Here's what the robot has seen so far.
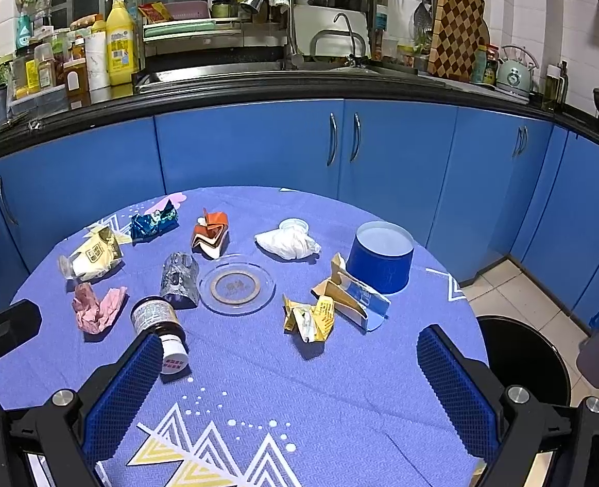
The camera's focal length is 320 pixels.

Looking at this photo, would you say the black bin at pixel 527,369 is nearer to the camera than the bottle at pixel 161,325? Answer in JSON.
{"answer": false}
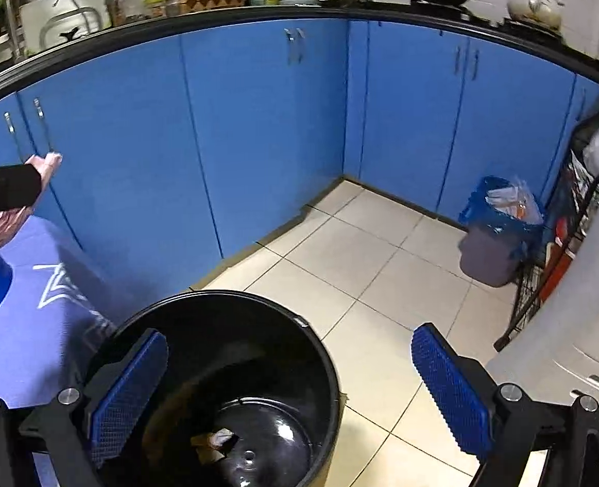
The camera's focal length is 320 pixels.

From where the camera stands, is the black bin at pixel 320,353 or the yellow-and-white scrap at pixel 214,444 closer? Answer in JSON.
{"answer": "black bin"}
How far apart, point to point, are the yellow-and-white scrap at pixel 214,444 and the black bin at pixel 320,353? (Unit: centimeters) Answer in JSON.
{"answer_cm": 26.1}
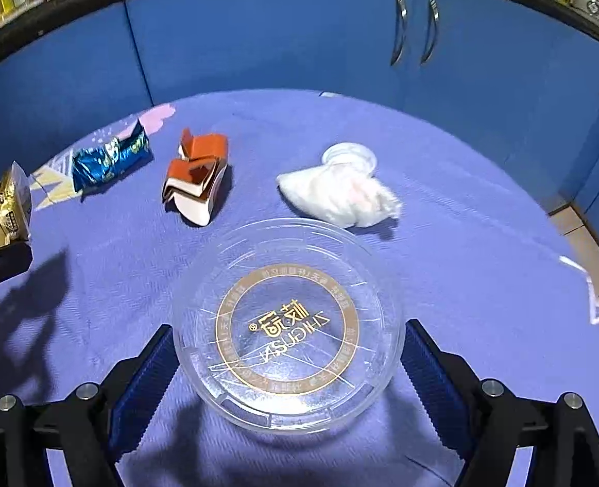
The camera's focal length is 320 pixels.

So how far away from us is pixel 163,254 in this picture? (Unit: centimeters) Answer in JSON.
{"answer_cm": 19.2}
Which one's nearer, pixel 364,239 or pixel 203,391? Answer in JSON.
{"answer": "pixel 203,391"}
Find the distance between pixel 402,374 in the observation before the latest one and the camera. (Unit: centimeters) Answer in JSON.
{"answer_cm": 75.0}
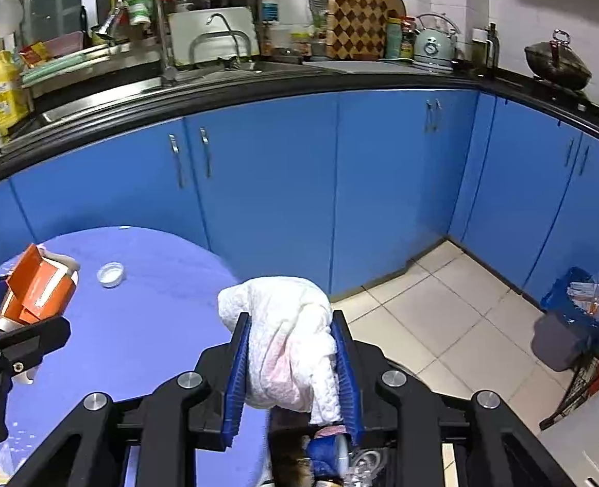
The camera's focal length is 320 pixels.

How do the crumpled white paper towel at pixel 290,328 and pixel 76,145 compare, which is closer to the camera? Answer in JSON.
{"answer": "crumpled white paper towel at pixel 290,328"}
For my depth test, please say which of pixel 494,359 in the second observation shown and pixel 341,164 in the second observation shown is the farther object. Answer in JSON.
{"answer": "pixel 341,164 in the second observation shown"}
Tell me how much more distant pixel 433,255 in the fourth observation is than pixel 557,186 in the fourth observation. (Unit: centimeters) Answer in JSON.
{"answer_cm": 52.1}
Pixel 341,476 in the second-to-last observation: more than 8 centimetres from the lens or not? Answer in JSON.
{"answer": true}
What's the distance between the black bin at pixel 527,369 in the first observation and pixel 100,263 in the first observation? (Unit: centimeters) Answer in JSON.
{"answer_cm": 64.2}
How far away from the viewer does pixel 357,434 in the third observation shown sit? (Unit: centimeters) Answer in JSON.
{"answer_cm": 12.8}
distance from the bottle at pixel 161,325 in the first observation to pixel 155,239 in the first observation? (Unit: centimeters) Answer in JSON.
{"answer_cm": 20.5}
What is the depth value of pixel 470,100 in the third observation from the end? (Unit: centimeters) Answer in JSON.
{"answer_cm": 85.9}
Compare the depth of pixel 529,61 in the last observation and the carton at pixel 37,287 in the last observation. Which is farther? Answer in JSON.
{"answer": "pixel 529,61 in the last observation"}
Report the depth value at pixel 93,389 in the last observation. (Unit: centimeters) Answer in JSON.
{"answer_cm": 25.5}
